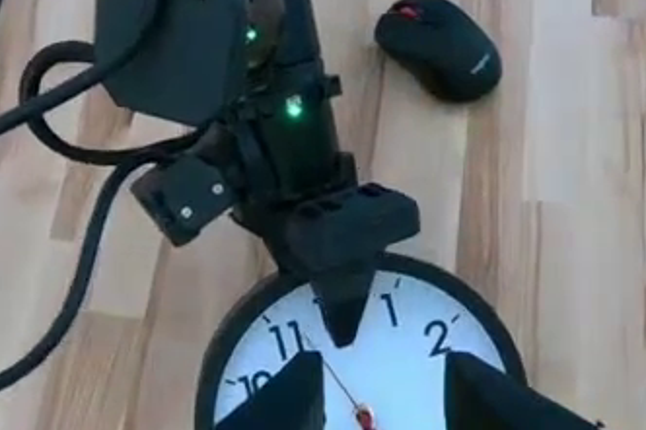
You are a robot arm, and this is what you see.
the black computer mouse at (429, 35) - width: 60 millimetres
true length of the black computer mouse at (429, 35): 102 millimetres
